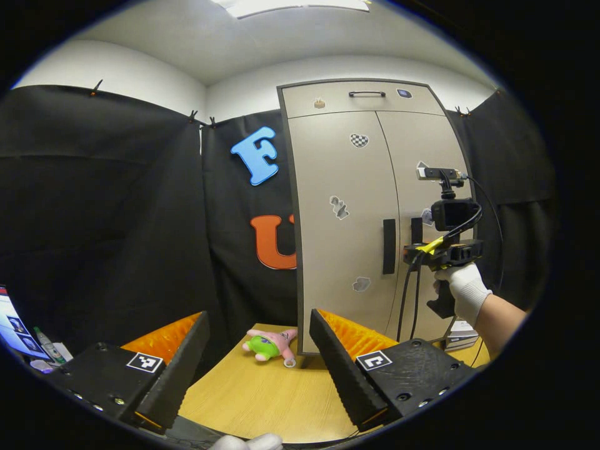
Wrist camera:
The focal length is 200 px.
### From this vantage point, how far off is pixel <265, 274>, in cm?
97

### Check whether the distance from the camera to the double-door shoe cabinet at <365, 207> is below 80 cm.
Yes

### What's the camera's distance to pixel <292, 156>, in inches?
19

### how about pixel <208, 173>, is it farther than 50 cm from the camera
Yes

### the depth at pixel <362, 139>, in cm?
46

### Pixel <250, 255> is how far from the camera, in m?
0.97

